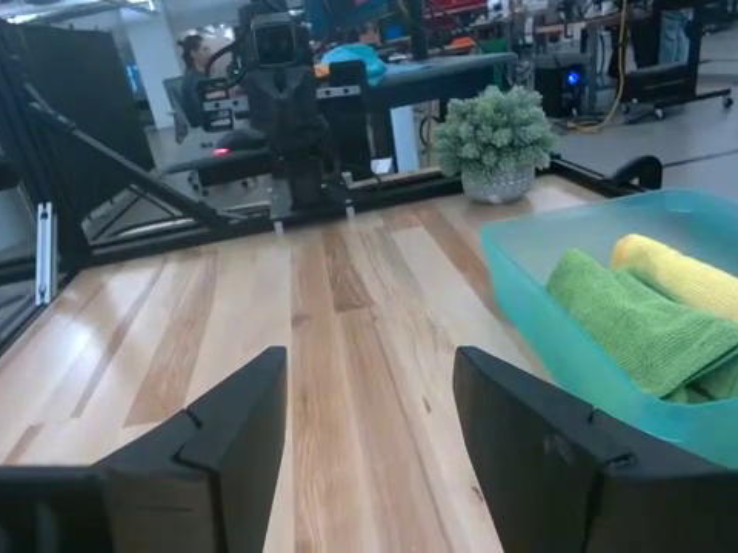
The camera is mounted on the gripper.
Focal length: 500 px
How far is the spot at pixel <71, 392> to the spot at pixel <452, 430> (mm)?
Approx. 330 millimetres
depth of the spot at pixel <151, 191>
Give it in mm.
Approx. 768 millimetres
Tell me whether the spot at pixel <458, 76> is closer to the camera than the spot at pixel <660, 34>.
Yes
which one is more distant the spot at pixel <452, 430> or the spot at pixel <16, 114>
The spot at pixel <16, 114>
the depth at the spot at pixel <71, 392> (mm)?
Approx. 416 millimetres
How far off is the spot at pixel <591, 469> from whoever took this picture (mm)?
Approx. 64 millimetres
